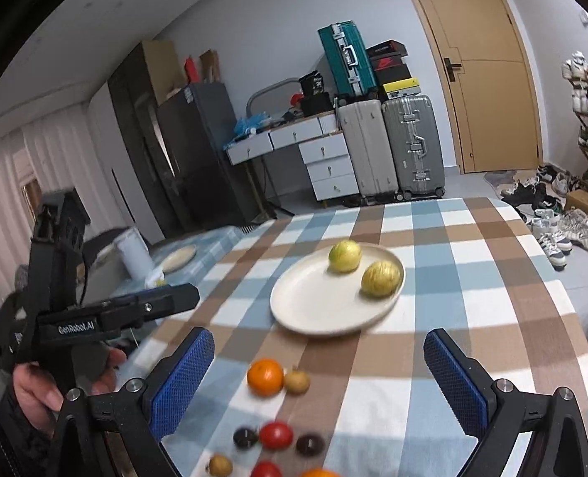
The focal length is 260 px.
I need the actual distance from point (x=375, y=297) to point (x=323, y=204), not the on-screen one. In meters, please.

1.86

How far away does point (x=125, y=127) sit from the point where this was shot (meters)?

2.42

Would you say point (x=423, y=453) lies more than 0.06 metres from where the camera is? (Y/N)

Y.

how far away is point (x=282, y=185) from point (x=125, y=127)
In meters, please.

2.17

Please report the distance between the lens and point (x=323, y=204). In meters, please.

2.15

